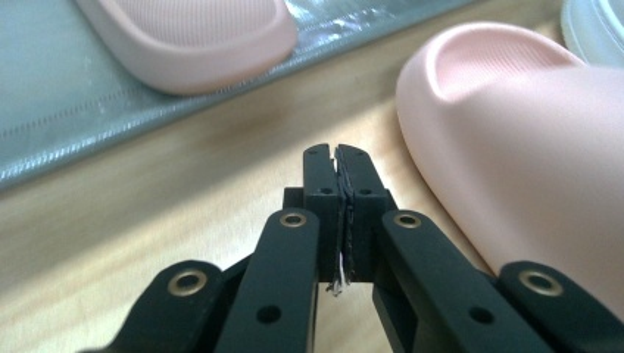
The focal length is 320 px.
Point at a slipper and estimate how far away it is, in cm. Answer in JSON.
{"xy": [193, 46], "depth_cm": 13.8}
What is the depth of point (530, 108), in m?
0.106
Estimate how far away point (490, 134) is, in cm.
11.5
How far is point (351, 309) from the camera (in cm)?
12.1
